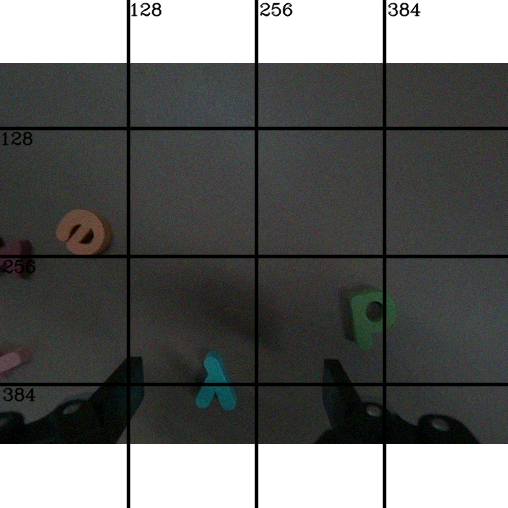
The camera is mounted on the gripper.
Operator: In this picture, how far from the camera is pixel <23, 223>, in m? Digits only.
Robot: 0.176
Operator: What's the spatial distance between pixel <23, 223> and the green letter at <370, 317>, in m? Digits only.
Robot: 0.207
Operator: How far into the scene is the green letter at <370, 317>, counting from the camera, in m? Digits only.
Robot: 0.176
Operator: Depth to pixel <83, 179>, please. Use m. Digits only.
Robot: 0.172
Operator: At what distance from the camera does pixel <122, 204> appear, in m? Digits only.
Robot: 0.174
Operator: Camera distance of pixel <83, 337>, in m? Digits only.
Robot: 0.184
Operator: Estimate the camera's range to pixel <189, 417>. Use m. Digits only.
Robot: 0.189
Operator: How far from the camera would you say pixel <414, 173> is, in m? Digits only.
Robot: 0.168
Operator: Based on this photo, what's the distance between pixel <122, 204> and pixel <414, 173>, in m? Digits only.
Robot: 0.164
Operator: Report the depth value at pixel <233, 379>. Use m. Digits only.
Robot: 0.186
